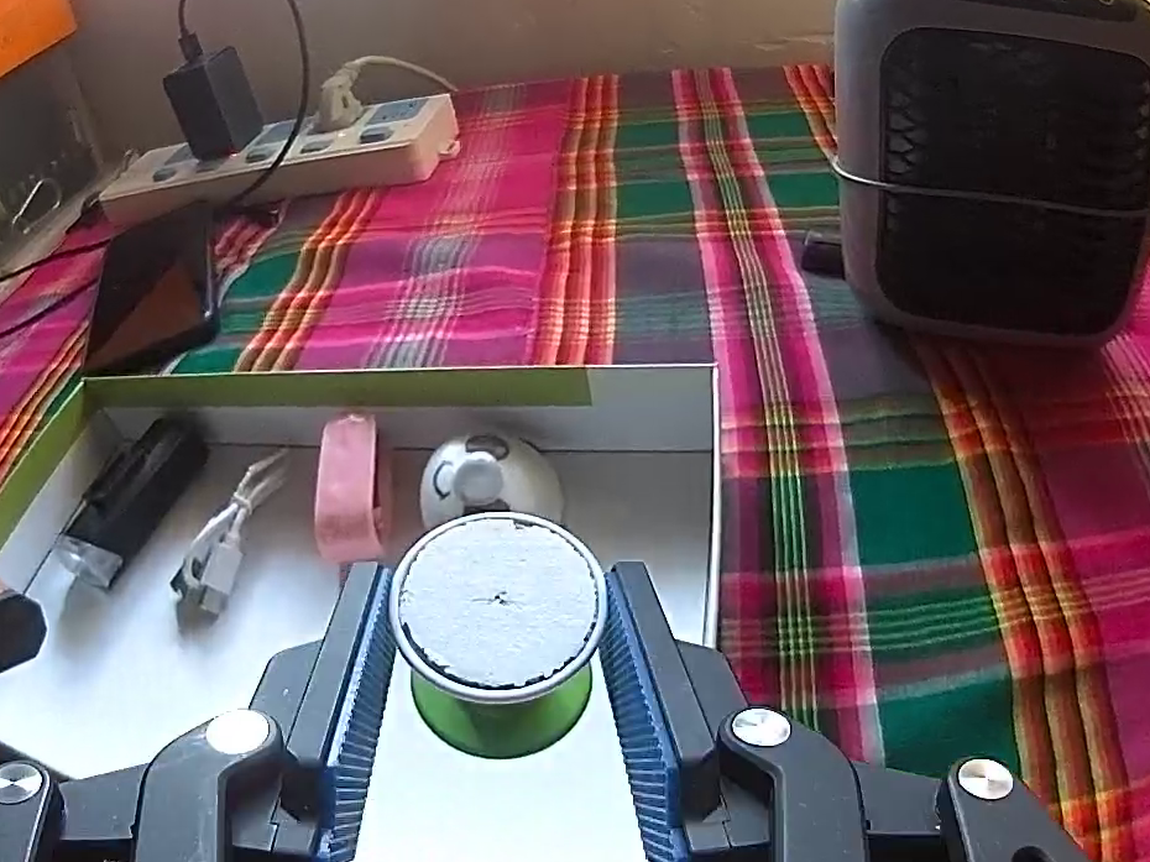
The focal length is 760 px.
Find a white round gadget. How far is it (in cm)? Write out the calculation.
Pixel: (490, 480)
Edge pixels: (419, 482), (556, 475)
Size in the image = sqrt((556 - 419)^2 + (482 - 475)^2) = 137 px
Real size ≈ 4.0 cm
Distance from the camera = focal length * real size / size in the image = 760 * 4.0 / 137 = 22.2 cm
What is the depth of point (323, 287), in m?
0.356
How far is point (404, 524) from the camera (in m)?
0.233
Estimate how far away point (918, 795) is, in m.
0.066
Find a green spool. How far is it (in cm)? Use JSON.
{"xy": [502, 641], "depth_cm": 11.1}
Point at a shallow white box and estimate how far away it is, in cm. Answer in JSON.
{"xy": [694, 431], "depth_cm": 22.1}
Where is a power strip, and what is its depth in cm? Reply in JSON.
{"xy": [298, 152], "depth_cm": 43.7}
